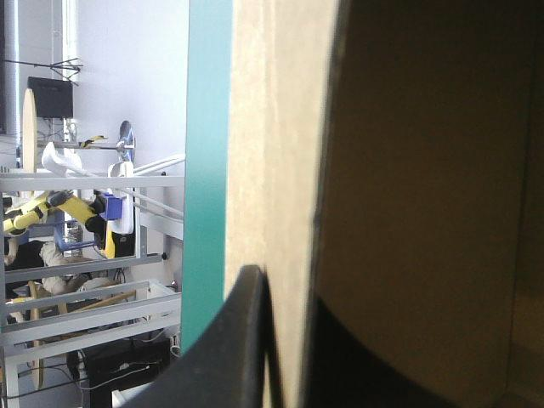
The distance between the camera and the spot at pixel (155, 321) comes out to 2.66 m.
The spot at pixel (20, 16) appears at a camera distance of 4.42 m.
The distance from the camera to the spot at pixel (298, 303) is 0.08 m.
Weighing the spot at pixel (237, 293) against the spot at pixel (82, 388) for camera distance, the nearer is the spot at pixel (237, 293).
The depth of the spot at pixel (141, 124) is 3.60 m.
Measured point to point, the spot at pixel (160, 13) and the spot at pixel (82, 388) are 2.69 m apart.
